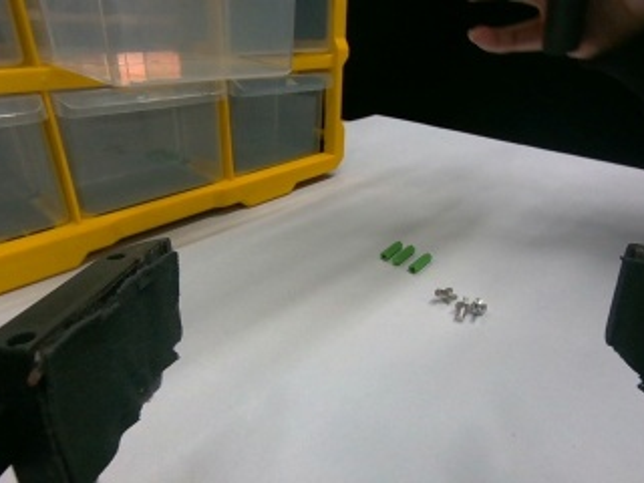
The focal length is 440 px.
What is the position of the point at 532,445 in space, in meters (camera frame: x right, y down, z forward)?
(0.088, 0.085, 0.175)

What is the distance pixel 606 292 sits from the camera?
10.95 inches

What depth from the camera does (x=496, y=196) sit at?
1.404ft

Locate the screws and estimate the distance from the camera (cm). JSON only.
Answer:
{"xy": [459, 306], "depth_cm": 26.0}

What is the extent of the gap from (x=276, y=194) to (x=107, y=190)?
0.469ft

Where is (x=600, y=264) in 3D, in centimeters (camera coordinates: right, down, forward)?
(20.8, 1.7, 31.1)

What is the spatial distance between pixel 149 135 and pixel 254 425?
21.7cm

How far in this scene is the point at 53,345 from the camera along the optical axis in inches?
2.24

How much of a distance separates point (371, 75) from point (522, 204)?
1.379 feet

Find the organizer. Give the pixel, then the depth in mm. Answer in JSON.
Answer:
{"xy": [129, 151], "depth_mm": 304}

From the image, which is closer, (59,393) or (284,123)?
(59,393)

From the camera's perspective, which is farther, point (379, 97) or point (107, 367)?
point (379, 97)

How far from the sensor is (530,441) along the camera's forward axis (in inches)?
6.96

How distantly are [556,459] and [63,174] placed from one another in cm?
30.3

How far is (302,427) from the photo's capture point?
183mm

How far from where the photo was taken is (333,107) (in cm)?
42.6

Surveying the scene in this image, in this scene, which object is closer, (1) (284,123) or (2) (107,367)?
(2) (107,367)

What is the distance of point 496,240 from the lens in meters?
0.341

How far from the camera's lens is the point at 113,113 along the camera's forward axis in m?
0.279
